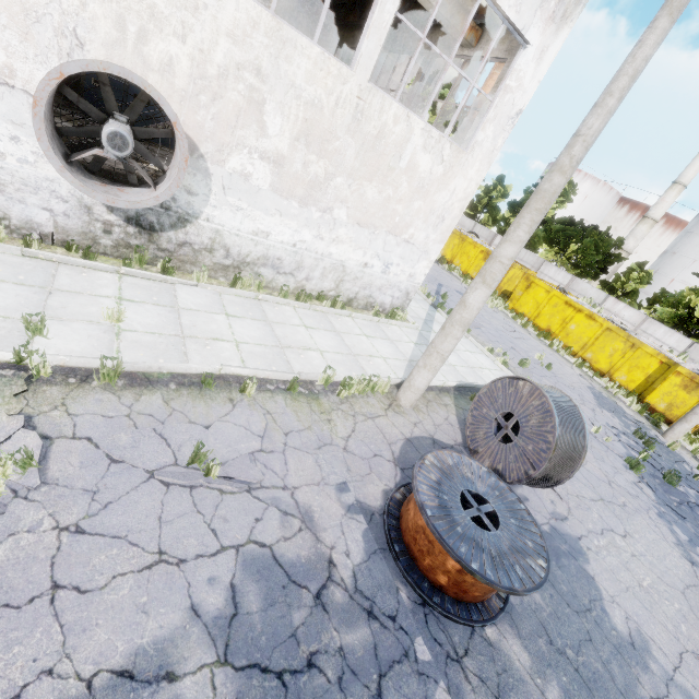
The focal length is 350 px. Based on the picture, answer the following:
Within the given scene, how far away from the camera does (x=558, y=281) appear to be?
28.5 metres

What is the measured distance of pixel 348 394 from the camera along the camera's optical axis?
728 centimetres

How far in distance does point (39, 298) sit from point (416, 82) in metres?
13.9

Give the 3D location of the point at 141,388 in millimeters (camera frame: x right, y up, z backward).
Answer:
(-3053, -569, -5129)

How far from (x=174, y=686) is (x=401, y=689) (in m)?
2.16

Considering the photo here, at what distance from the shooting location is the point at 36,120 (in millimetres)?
5449

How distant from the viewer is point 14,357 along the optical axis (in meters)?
4.47

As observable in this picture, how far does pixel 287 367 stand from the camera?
717 cm

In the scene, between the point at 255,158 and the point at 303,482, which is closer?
the point at 303,482

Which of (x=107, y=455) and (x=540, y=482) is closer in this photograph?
(x=107, y=455)

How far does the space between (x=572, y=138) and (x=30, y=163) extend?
9.20 meters

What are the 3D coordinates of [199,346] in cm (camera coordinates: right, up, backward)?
(-278, 5, -647)

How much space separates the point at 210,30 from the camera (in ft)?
20.1

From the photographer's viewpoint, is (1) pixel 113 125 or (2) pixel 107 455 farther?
(1) pixel 113 125

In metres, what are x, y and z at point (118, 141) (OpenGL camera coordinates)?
(-3.98, 3.59, -6.02)

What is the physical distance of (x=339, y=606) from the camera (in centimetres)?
388

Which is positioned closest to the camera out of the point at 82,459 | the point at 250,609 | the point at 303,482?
the point at 250,609

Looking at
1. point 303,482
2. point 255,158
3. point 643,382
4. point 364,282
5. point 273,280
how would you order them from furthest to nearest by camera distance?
point 643,382 → point 364,282 → point 273,280 → point 255,158 → point 303,482

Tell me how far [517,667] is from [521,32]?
40.7 feet

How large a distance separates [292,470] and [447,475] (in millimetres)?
2279

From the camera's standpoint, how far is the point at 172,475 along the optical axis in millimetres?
4234

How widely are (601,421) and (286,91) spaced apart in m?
14.7

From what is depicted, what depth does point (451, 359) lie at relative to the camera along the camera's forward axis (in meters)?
11.6
